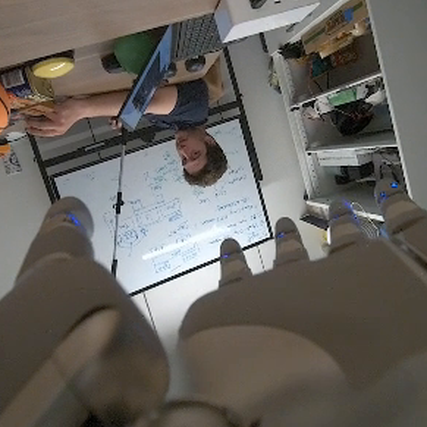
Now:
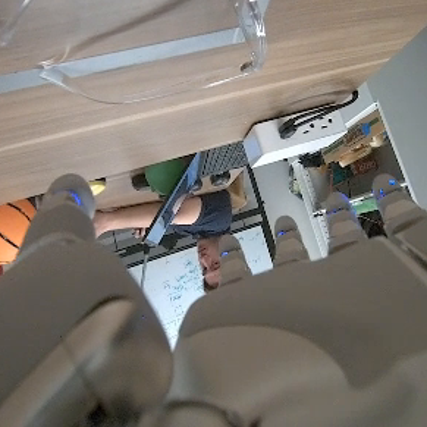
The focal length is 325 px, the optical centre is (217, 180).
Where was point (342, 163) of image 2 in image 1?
[322, 54]
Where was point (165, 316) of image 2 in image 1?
[146, 203]
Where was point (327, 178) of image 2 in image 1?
[307, 70]
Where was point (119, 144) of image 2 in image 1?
[82, 7]
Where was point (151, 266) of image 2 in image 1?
[129, 159]
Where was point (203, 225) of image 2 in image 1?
[179, 115]
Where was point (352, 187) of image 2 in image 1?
[330, 79]
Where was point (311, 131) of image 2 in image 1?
[284, 1]
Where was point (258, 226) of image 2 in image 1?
[236, 120]
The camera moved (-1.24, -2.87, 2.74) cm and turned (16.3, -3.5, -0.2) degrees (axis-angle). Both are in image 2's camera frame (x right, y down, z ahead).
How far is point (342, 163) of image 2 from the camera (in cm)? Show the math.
In image 1: (322, 54)
Lens distortion: small, but non-square pixels can throw off triangulation
Depth ≈ 186.9 cm
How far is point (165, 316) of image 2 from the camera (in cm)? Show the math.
In image 1: (146, 203)
Lens distortion: small, but non-square pixels can throw off triangulation
Depth ≈ 185.1 cm
